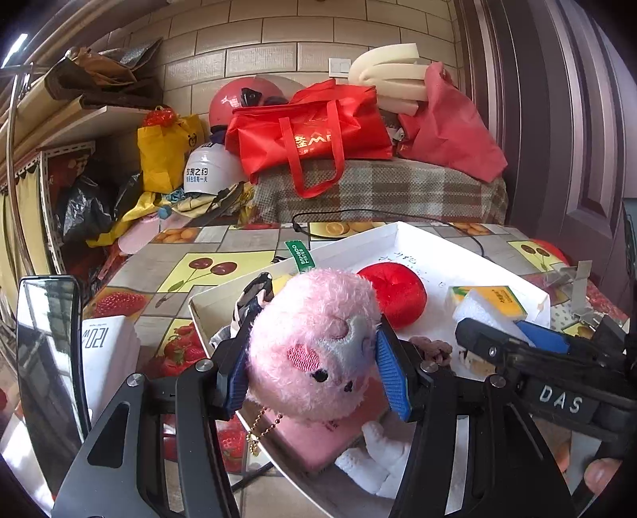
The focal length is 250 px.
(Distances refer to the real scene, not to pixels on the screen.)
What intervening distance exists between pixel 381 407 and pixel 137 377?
124 mm

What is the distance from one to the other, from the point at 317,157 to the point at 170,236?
1.170 ft

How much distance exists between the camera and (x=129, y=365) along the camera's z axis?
0.151 meters

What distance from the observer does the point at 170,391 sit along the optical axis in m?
0.066

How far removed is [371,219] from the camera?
23.62 inches

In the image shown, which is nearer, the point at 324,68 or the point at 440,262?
the point at 440,262

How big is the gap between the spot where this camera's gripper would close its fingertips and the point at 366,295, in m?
0.040

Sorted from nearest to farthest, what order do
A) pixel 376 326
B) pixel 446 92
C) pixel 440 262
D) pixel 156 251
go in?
pixel 376 326 → pixel 440 262 → pixel 156 251 → pixel 446 92

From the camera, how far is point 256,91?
1.803ft

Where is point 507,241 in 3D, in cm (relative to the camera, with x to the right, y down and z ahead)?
(41.1, -4.2, 40.7)

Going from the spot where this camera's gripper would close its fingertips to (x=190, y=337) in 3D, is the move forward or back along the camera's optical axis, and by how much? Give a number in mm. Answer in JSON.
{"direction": "forward", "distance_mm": 78}

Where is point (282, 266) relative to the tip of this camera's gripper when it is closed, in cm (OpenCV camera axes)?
(-3.2, -3.0, 10.8)

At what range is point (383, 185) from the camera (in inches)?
22.20

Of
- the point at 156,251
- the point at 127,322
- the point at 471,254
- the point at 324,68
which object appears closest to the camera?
the point at 127,322

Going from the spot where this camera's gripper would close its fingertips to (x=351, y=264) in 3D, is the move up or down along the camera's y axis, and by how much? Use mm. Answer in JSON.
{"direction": "up", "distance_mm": 30}

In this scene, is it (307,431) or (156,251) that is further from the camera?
(156,251)

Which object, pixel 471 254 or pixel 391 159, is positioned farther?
pixel 391 159

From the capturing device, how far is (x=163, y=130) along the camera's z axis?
52.5cm

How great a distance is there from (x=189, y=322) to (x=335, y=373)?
20.1 centimetres

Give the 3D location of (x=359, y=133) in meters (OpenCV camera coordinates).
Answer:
(0.099, -0.287, 0.496)

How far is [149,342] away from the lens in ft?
0.642

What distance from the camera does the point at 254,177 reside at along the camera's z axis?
55.4cm

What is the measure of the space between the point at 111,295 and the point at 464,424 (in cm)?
40.9

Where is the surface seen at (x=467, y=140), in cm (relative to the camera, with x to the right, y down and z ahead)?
(38.8, -30.8, 48.2)

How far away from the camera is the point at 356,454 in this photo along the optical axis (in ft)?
0.298

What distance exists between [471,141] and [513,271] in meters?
0.372

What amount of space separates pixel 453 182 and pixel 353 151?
27.1 cm
